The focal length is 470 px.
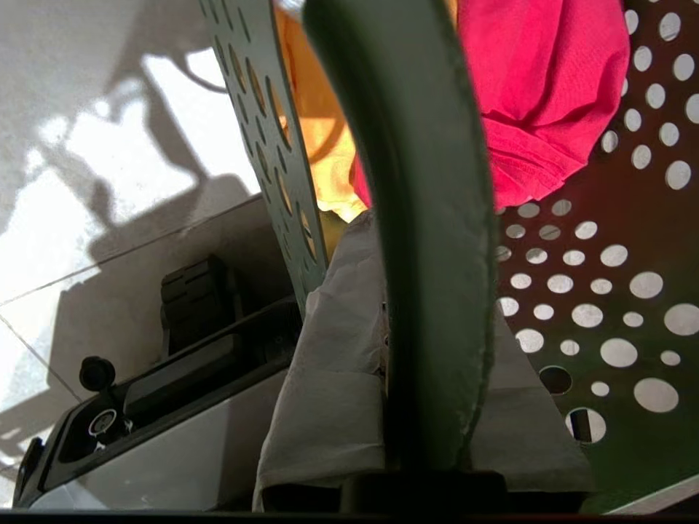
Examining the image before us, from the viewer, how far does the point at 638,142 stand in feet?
0.907

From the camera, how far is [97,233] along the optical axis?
1.711ft

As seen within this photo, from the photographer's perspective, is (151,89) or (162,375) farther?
(151,89)

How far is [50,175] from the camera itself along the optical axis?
1.583 ft

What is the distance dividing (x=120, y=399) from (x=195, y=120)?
292 mm

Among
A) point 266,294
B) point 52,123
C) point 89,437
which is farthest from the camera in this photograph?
point 266,294

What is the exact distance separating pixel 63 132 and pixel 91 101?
0.139ft

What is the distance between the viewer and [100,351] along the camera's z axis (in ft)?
1.906

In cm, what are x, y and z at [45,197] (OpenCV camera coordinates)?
(-31.6, -6.7, 49.0)

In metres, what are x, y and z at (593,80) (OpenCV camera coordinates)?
(0.144, -0.108, 0.277)

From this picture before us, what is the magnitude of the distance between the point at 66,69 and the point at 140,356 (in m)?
0.340

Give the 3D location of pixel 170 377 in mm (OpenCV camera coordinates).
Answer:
(-137, 88, 358)

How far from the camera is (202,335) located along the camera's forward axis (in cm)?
44.4

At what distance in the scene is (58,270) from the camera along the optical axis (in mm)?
525

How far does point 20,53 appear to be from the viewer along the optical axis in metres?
0.432

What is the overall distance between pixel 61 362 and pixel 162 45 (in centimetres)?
38.9

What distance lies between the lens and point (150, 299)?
1.878 ft

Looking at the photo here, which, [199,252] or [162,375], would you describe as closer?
[162,375]

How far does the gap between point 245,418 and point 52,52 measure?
0.382 metres

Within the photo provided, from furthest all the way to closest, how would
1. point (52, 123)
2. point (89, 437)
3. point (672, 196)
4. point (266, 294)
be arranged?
1. point (266, 294)
2. point (52, 123)
3. point (89, 437)
4. point (672, 196)

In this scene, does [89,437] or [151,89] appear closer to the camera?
[89,437]

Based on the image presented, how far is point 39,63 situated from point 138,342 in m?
0.325

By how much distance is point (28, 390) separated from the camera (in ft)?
1.884
